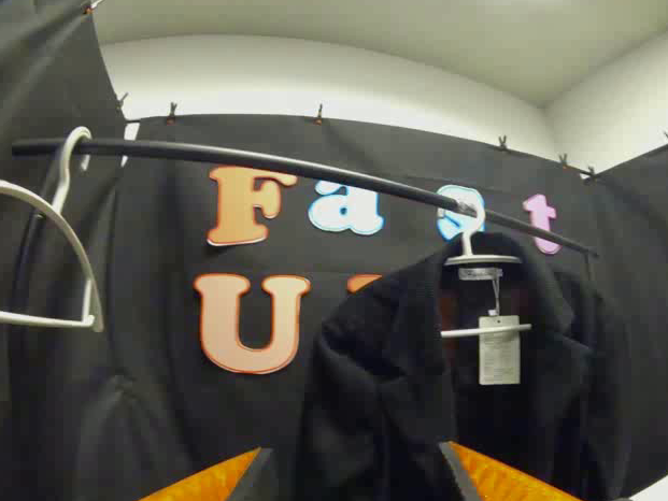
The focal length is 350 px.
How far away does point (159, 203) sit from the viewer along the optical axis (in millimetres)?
1010

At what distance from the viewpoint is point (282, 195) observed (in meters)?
1.052

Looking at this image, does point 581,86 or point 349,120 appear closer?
point 349,120

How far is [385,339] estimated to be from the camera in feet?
1.248

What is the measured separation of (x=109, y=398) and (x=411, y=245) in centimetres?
104.8

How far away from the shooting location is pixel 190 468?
2.523 feet

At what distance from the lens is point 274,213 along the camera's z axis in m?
1.023

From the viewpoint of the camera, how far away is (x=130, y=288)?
0.896 metres

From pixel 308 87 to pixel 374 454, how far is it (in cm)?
172.0

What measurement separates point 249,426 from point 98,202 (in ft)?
2.922

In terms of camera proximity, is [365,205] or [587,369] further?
[365,205]

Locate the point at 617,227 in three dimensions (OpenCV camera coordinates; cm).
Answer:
(104.5, -14.3, 96.1)

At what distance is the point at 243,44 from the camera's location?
5.243ft

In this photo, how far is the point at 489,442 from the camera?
0.306m

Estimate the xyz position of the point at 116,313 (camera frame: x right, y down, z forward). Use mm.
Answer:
(-648, 186, 858)

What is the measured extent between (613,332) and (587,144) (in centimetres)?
206.5

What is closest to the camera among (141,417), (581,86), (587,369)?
(587,369)

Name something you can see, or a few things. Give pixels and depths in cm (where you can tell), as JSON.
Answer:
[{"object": "pale tag", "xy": [499, 347], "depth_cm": 34.0}, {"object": "black jacket", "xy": [420, 408], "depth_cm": 31.6}, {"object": "white hanger", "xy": [485, 258]}, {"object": "dark rail", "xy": [312, 169], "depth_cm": 33.6}]
